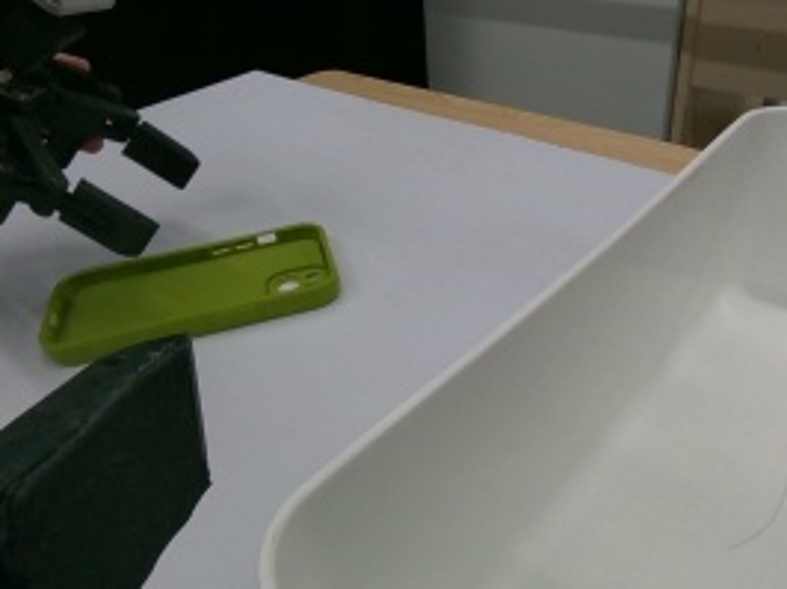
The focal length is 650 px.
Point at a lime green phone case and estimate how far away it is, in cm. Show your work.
Pixel: (223, 285)
Edges: (42, 325), (333, 258)
Apparent span = √((333 - 42)² + (325 - 258)²) = 299 px
Actual span ≈ 15.3 cm
Distance from the camera = focal length · actual span / apparent span = 650 · 15.3 / 299 = 33.3 cm
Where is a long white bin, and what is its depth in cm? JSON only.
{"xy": [578, 516], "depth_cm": 22.3}
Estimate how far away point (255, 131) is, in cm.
56.7
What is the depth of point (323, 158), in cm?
50.6
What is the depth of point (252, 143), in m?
0.545
